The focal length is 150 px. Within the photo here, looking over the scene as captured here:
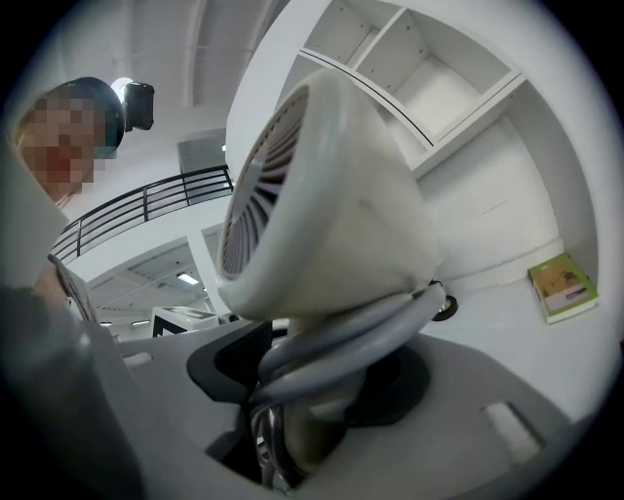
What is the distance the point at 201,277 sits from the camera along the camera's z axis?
159.4 centimetres

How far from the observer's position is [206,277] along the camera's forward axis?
1637 mm

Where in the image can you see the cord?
(342, 342)

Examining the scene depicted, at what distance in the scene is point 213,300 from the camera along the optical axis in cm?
157.5

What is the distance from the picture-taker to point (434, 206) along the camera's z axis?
450 mm

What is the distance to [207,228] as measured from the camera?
1.846 m

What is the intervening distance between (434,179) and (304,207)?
24.83 inches

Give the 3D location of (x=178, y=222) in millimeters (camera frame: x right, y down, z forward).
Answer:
(-1846, -341, 1650)

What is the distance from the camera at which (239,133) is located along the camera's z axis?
155.8cm

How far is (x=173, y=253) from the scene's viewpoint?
2.222m

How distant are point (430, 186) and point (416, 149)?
0.467 feet

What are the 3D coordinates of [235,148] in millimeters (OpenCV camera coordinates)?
(-1116, -1457, 1824)

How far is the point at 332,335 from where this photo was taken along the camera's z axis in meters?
0.058
